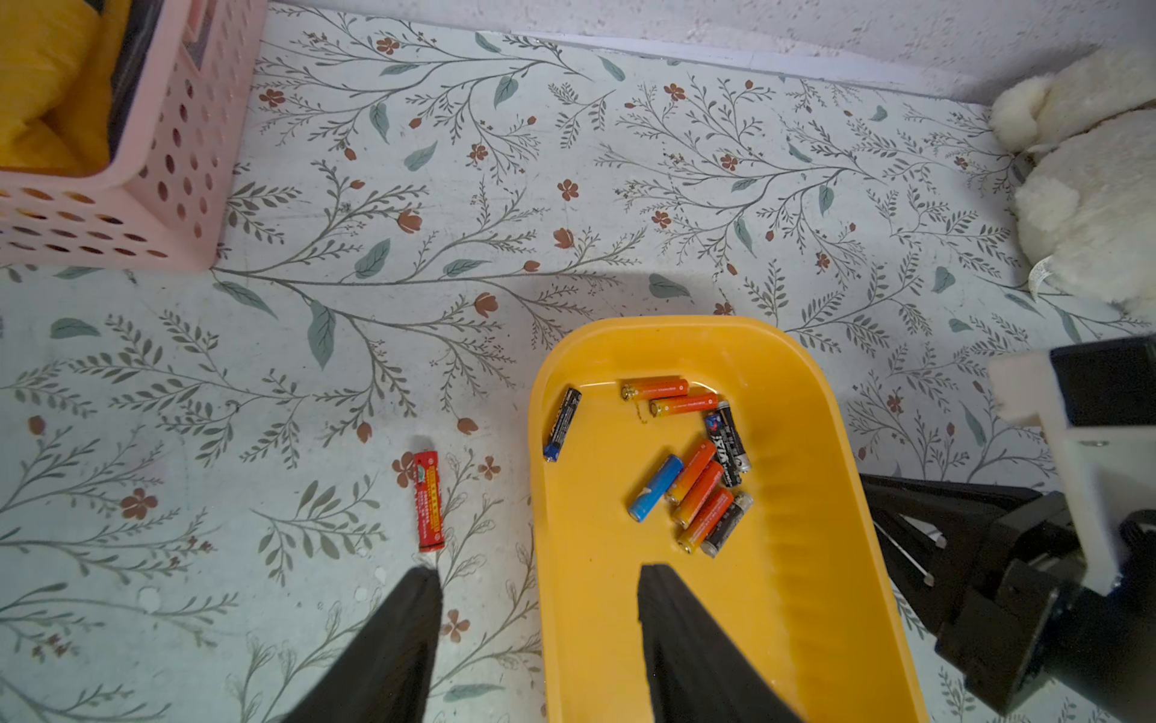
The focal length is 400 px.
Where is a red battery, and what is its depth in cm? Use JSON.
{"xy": [431, 538], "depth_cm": 20.8}
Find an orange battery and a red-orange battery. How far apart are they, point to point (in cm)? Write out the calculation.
Orange battery: at (704, 453), depth ≈ 25.0 cm
Red-orange battery: at (720, 500), depth ≈ 24.2 cm
Difference across the image ≈ 2.6 cm
Depth difference = 25.0 - 24.2 = 0.8 cm
Total distance = √(difference across the image² + depth difference²) = √(2.6² + 0.8²) = 2.7 cm
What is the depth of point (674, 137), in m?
0.33
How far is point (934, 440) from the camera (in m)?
0.29
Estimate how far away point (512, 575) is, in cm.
22.1
